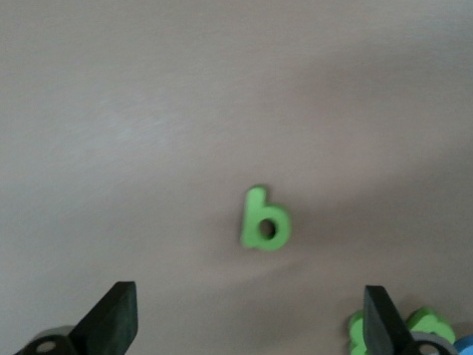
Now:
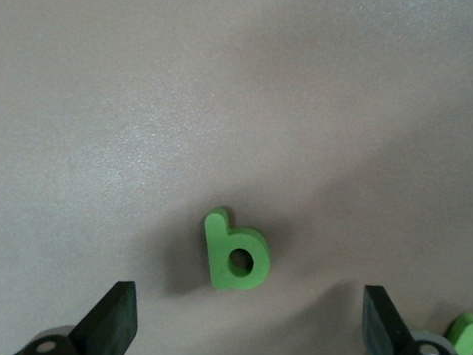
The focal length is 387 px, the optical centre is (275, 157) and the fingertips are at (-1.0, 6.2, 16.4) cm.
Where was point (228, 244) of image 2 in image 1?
[261, 214]
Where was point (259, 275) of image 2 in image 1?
[278, 242]
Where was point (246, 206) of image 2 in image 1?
[282, 187]
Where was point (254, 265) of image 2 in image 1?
[276, 233]
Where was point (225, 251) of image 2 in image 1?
[257, 218]
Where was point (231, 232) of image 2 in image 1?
[265, 205]
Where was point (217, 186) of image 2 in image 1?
[261, 169]
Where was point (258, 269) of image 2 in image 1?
[279, 237]
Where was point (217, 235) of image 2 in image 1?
[254, 205]
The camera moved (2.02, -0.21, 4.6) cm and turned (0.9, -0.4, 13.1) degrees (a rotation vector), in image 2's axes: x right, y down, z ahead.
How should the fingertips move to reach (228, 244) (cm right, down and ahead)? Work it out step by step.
Match in image 1: (261, 214)
Lens distortion: small
Corrected for the turn = (261, 214) rotated by (-0.9, 0.4, -13.1) degrees = (278, 222)
Parallax in x = 278 - 228 = 50 px
Pixels from centre = 278 - 275 = 3 px
Depth = (focal length * move right - pixels from centre * move ahead) / parallax = (387 * 2.02 - 3 * 4.6) / 50 = (781.74 - 13.8) / 50 = 767.94 / 50 = 15.4 cm
Right of the camera = (x - centre x) * depth / focal length = (228 - 275) * 15.4 / 387 = -1.9 cm
Down from the camera = (y - centre y) * depth / focal length = (244 - 157) * 15.4 / 387 = 3.5 cm
From the fingertips = (right, down, depth) - fingertips = (-1.9, 3.5, 15.4) - (-1.0, 6.2, 16.4) = (-0.9, -2.7, -1.0) cm
Is that point where the fingertips would close? no
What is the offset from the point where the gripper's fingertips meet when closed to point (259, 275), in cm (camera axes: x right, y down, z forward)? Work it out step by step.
Match in image 1: (278, 242)
Lens distortion: small
Corrected for the turn = (278, 242) rotated by (-0.9, 0.4, -13.1) degrees = (301, 245)
Parallax in x = 301 - 259 = 42 px
Pixels from centre = 301 - 275 = 26 px
Depth = (focal length * move right - pixels from centre * move ahead) / parallax = (387 * 2.02 - 26 * 4.6) / 42 = (781.74 - 119.6) / 42 = 662.14 / 42 = 15.8 cm
Right of the camera = (x - centre x) * depth / focal length = (259 - 275) * 15.8 / 387 = -0.7 cm
Down from the camera = (y - centre y) * depth / focal length = (275 - 157) * 15.8 / 387 = 4.8 cm
From the fingertips = (right, down, depth) - fingertips = (-0.7, 4.8, 15.8) - (-1.0, 6.2, 16.4) = (0.3, -1.4, -0.6) cm
Is that point where the fingertips would close? maybe
